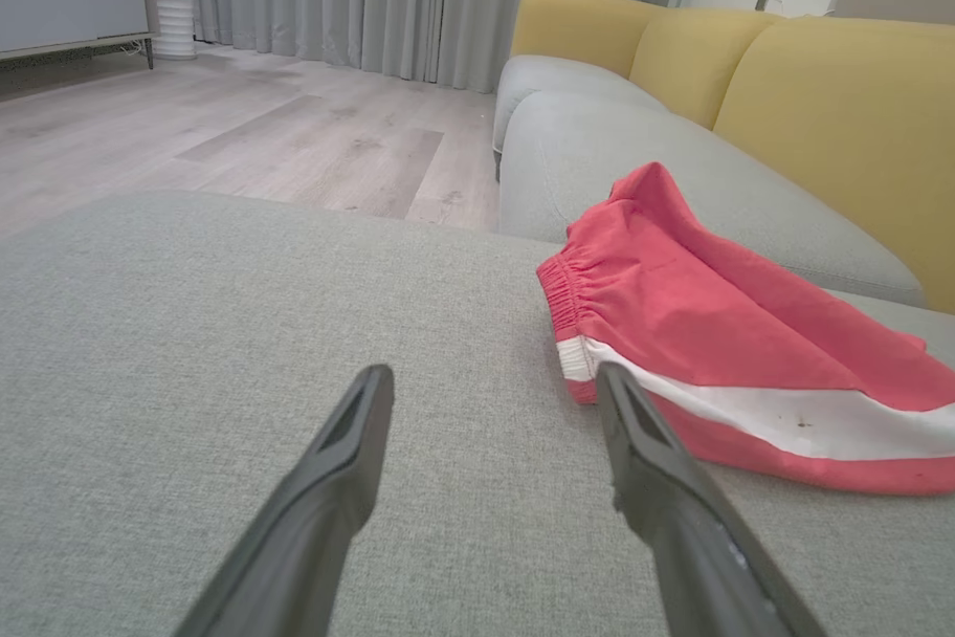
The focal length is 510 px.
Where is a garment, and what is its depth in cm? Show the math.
Position in the image: (801, 395)
Edges: (564, 247), (939, 493)
Size in the image = sqrt((939 - 564)^2 + (493 - 247)^2) = 448 px
Physical size ≈ 22.4 cm
Depth = focal length * physical size / size in the image = 510 * 22.4 / 448 = 25.5 cm
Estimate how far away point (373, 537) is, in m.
0.19
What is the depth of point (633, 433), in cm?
8.6
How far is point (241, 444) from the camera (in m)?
0.21
